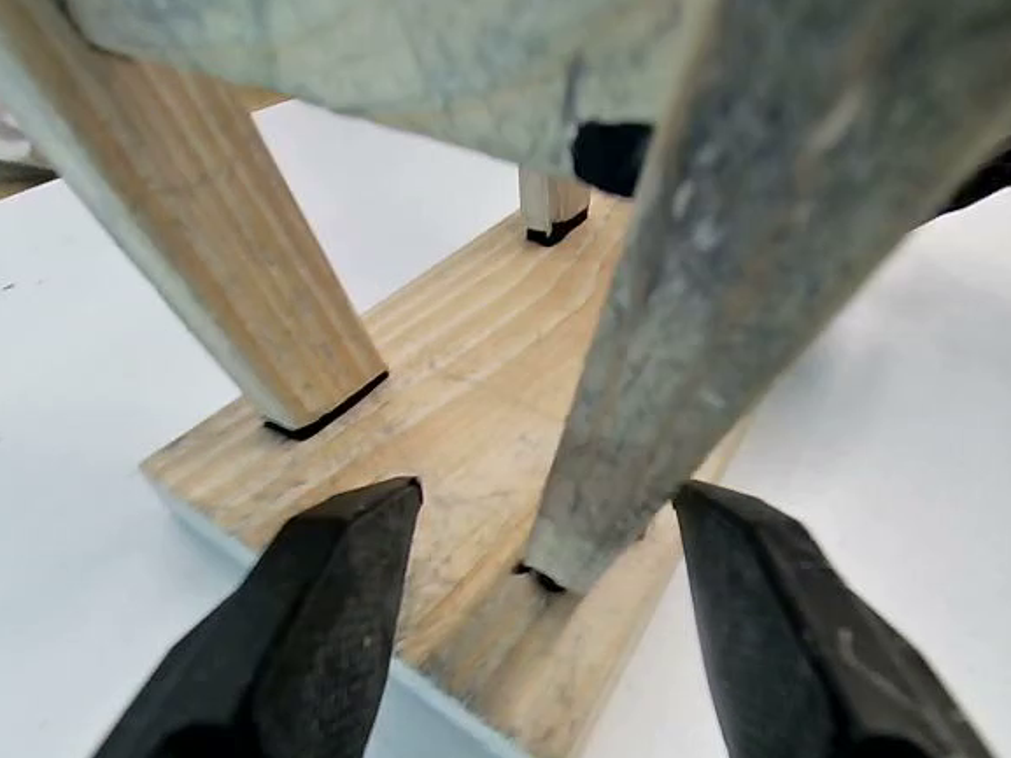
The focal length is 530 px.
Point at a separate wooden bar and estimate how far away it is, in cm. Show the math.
Pixel: (158, 147)
Endpoints: (108, 228), (247, 114)
Size in the image = √((247 - 108)² + (228 - 114)²) = 180 px
Physical size ≈ 3.7 cm
Distance from the camera = focal length · physical size / size in the image = 530 · 3.7 / 180 = 10.9 cm
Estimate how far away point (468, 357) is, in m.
0.18
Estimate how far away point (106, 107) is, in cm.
9.1
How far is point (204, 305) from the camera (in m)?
0.12
